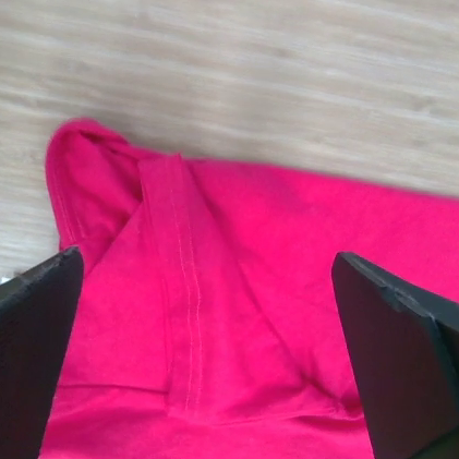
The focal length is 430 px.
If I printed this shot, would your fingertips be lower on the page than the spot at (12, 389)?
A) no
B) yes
A) no
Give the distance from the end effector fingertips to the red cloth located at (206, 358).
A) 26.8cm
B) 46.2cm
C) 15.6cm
C) 15.6cm
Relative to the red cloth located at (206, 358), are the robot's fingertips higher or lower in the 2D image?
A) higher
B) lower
A) higher
